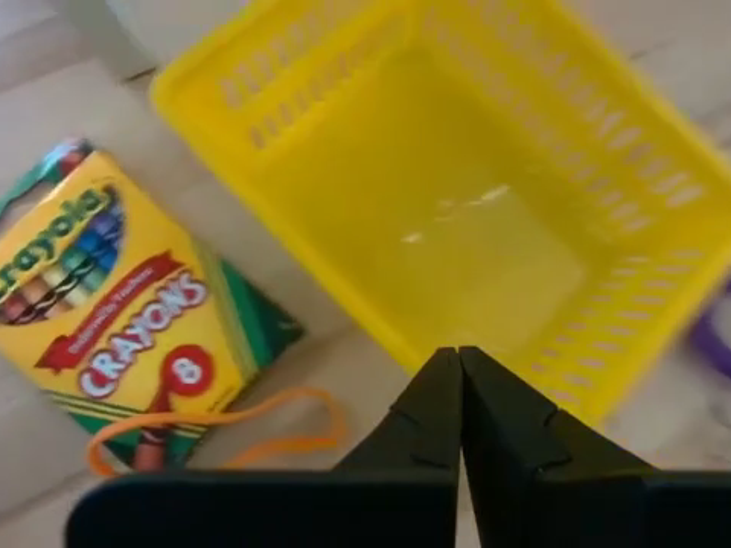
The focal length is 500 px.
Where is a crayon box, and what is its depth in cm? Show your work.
Pixel: (81, 305)
Endpoints: (36, 384), (179, 225)
Span in pixels = √((179 - 36)² + (384 - 225)²) = 214 px
True span ≈ 7.0 cm
Distance from the camera = focal length × true span / span in pixels = 500 × 7.0 / 214 = 16.4 cm
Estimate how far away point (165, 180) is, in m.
0.187
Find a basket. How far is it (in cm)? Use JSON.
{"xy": [456, 213], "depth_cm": 19.7}
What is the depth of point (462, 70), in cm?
20.0
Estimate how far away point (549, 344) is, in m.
0.186
